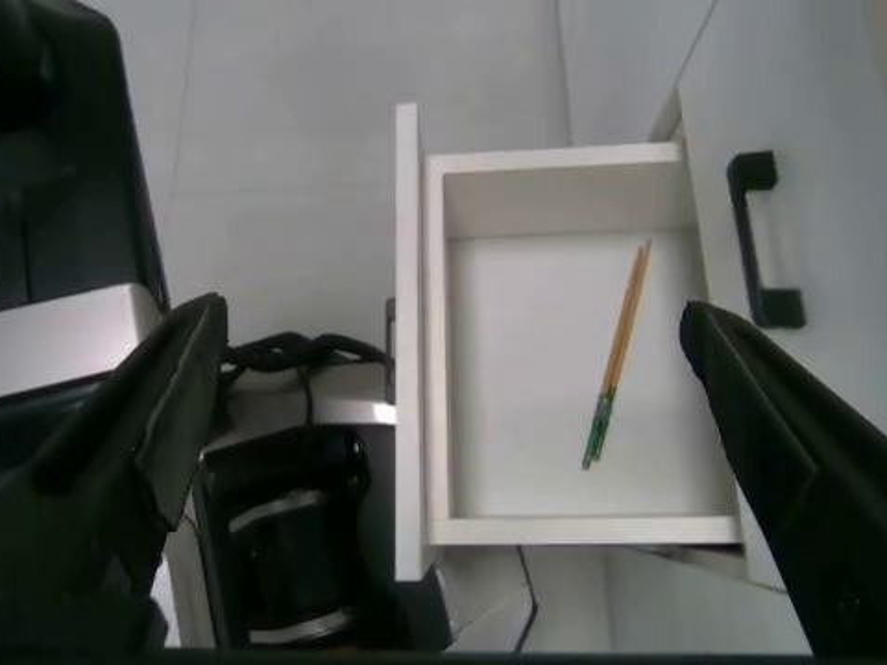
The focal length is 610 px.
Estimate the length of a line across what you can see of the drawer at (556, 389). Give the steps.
True size: about 31.8 cm
Endpoints: (538, 151), (568, 543)
Size in the image = sqrt((568 - 538)^2 + (543 - 151)^2) = 393 px
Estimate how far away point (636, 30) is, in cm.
57.9
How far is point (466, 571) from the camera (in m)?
0.736
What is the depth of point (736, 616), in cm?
40.4
